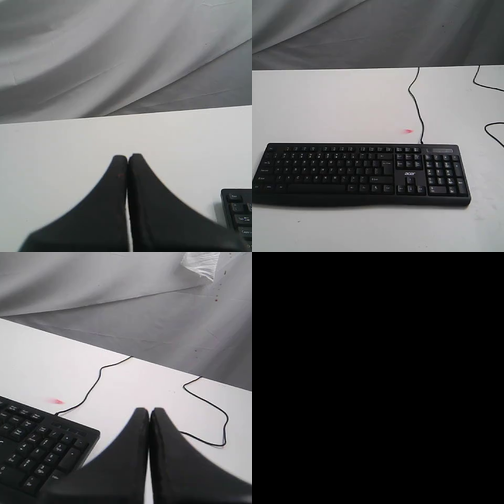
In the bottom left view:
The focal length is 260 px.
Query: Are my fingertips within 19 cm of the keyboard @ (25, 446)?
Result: nope
